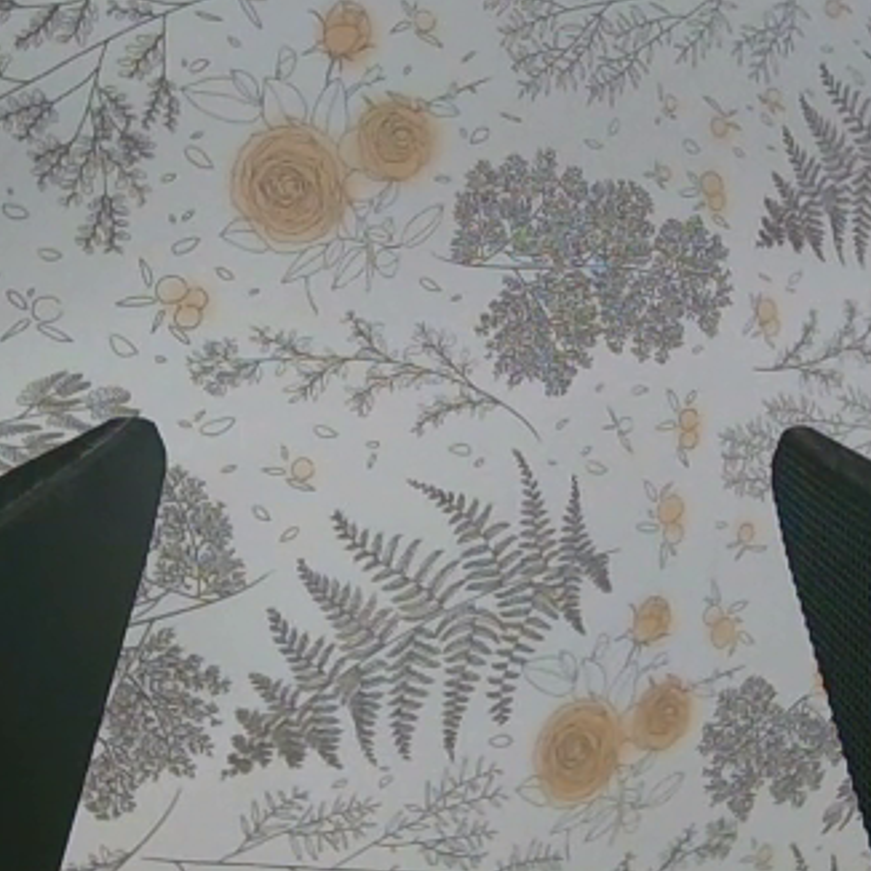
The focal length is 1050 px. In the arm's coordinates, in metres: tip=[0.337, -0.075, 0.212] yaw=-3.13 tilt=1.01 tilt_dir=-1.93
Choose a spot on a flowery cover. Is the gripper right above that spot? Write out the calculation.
Flowery cover: pixel (474, 94)
Going straight down, the gripper lands at: (141, 395)
Error right in the image ~ 0.112 m
Error up in the image ~ 0.105 m
Image right, in the arm's axes = (cos(yaw), sin(yaw)) = (cos(-3.13), sin(-3.13)) = (-1.000, -0.012)
Image up, in the arm's axes = (-sin(yaw), cos(yaw)) = (0.012, -1.000)
Move = error right * image right + error up * image up = 0.112 * (-1.000, -0.012) + 0.105 * (0.012, -1.000) = (-0.111, -0.106) m
Goal = tip + move = (0.337, -0.075) + (-0.111, -0.106) = (0.226, -0.181) m
Length of the move = sqrt((-0.111)**2 + (-0.106)**2) = 0.153 m
Lined up (within 0.02 m)? 0.153 >= 0.02, so no
